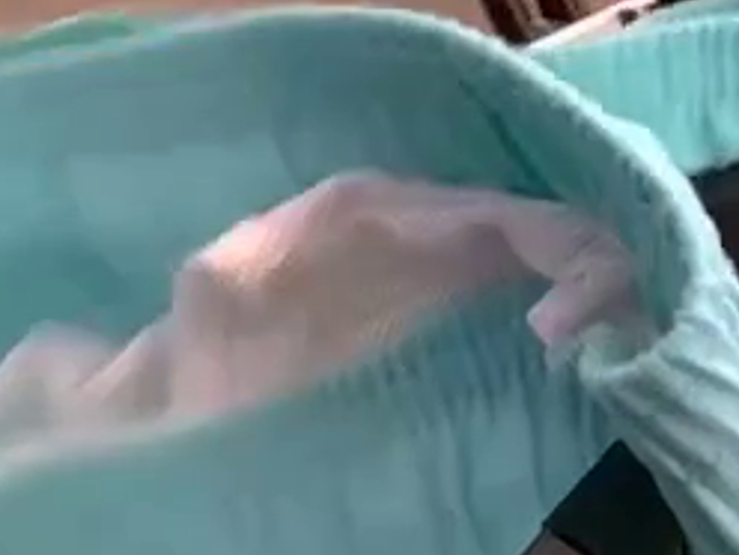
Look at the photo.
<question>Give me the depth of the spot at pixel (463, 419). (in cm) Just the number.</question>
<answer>12.9</answer>
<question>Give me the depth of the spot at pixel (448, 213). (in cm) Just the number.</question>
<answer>12.3</answer>
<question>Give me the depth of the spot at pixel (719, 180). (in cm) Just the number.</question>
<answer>12.6</answer>
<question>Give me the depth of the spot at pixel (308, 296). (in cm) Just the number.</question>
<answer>13.7</answer>
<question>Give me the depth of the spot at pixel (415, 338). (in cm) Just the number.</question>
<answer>13.0</answer>
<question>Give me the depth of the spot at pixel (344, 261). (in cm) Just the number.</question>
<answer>13.3</answer>
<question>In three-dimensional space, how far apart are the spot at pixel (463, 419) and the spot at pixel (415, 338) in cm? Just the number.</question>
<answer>1.2</answer>
